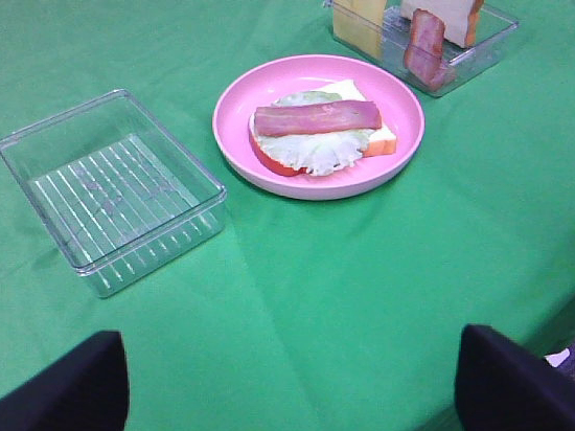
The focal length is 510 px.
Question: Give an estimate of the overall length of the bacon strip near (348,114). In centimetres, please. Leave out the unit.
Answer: 12.6

